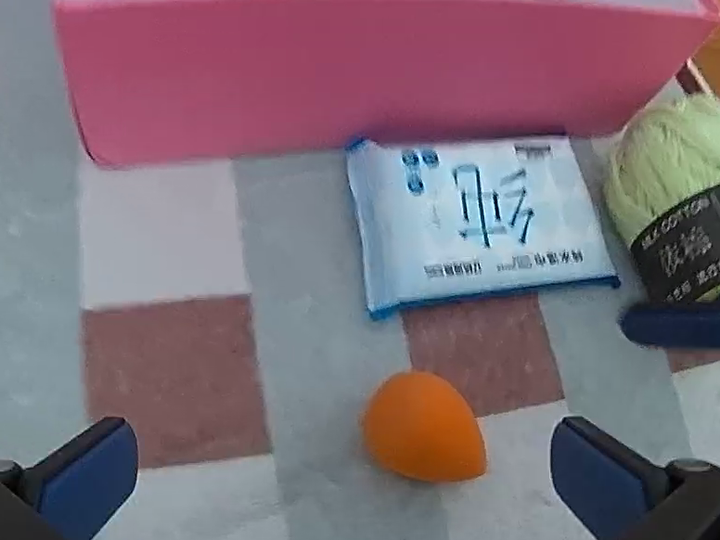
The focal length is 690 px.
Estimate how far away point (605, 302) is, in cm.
31.7
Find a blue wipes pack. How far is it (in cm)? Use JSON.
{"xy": [480, 231], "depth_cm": 30.0}
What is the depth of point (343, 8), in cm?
23.0
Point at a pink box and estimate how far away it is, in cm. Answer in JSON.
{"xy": [331, 83], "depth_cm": 27.2}
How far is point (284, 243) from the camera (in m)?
0.300
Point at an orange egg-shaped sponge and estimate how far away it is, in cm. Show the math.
Pixel: (424, 426)
Edge pixels: (360, 426), (480, 426)
Apparent size = 480 - 360 = 120 px
True size ≈ 4.6 cm
Distance = focal length × true size / apparent size = 690 × 4.6 / 120 = 26.4 cm
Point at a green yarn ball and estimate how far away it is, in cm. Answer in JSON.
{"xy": [685, 186], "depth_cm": 28.1}
